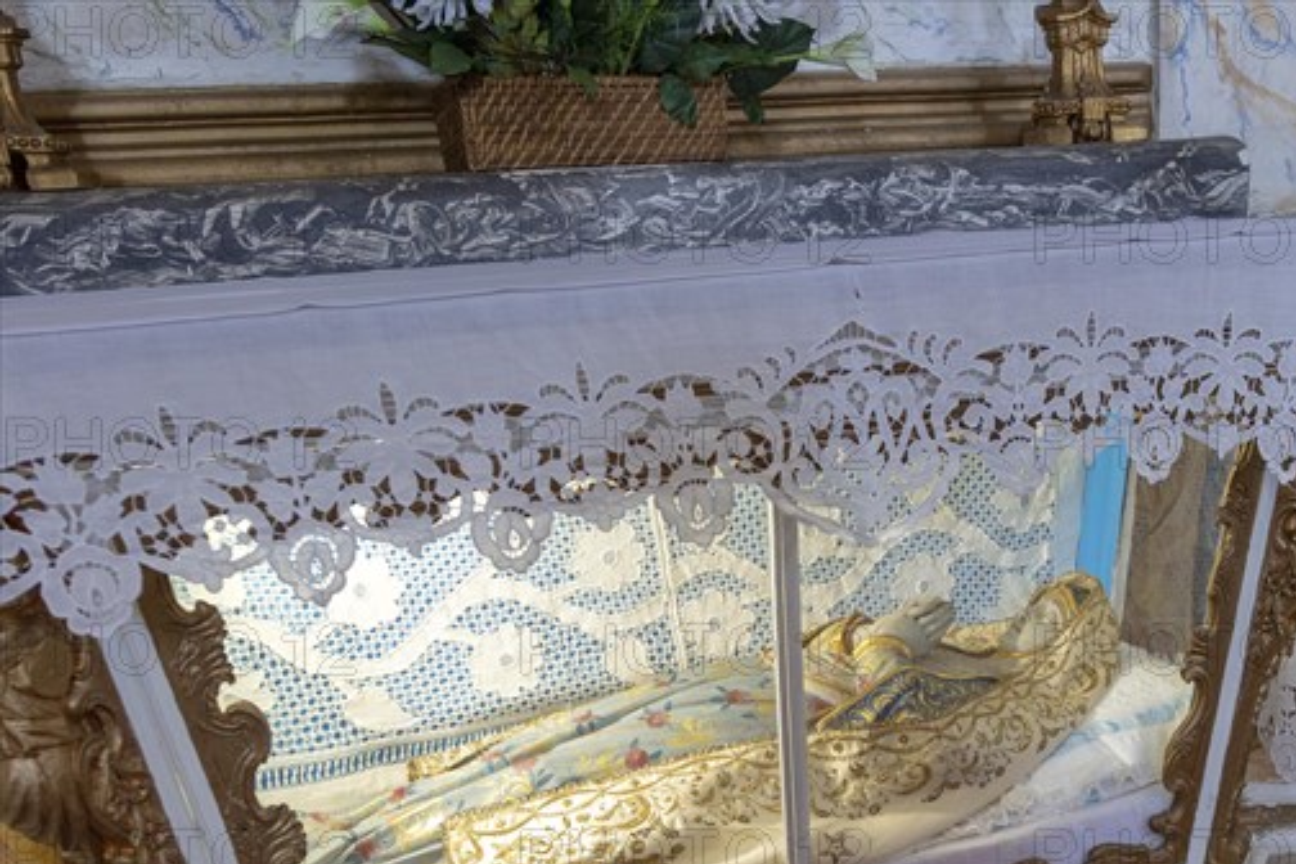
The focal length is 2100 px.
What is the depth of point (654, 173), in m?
2.526
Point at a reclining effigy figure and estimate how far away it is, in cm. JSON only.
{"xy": [716, 775], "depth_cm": 266.5}
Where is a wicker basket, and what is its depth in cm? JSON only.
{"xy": [572, 124], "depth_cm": 257.1}
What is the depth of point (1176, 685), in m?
2.860
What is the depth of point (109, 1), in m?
2.727
